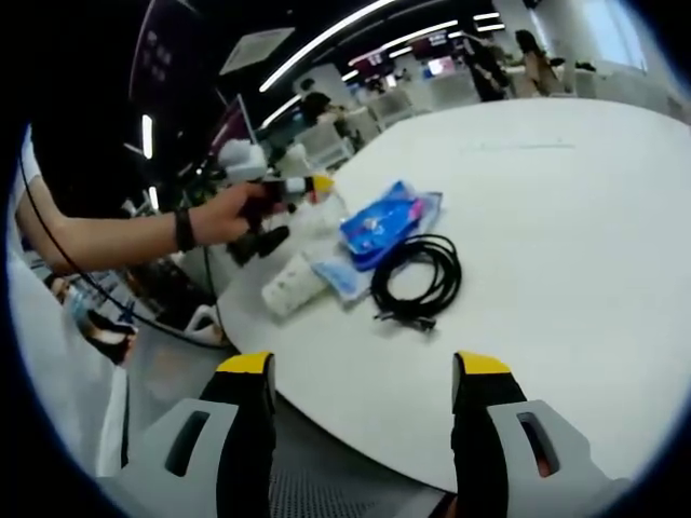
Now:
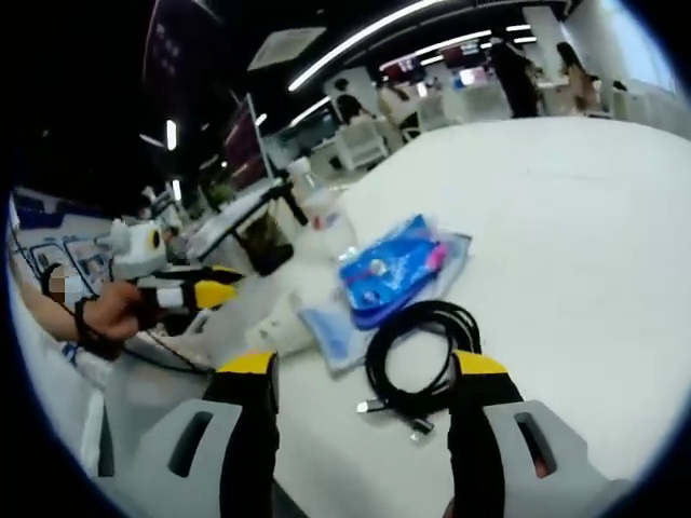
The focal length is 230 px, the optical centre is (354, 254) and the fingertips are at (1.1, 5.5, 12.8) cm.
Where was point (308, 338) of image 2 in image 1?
[320, 284]
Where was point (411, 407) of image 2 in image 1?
[413, 310]
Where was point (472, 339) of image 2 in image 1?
[453, 261]
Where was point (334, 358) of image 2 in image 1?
[345, 293]
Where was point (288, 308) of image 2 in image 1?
[302, 260]
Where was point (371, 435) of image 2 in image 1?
[381, 343]
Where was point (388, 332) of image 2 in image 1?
[385, 267]
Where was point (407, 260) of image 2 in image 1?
[392, 216]
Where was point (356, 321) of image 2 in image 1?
[357, 265]
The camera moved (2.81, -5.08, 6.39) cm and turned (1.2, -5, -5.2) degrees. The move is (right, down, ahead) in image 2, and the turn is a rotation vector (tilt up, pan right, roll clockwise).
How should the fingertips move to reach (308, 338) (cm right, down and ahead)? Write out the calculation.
In image 1: (320, 284)
Lens distortion: too large to triangulate
Depth by eye ~ 24.1 cm
Right of the camera ~ -5.1 cm
Down from the camera ~ 9.4 cm
Offset = (right, down, depth) - fingertips = (-5.1, 9.4, 24.1) - (1.1, 5.5, 12.8) = (-6.2, 3.9, 11.3) cm
Between the fingers? no
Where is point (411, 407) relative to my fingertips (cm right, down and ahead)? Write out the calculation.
In image 1: (413, 310)
Lens distortion: too large to triangulate
Depth by eye ~ 14.2 cm
Right of the camera ~ 4.4 cm
Down from the camera ~ 11.7 cm
Offset = (right, down, depth) - fingertips = (4.4, 11.7, 14.2) - (1.1, 5.5, 12.8) = (3.3, 6.2, 1.4) cm
Between the fingers? no
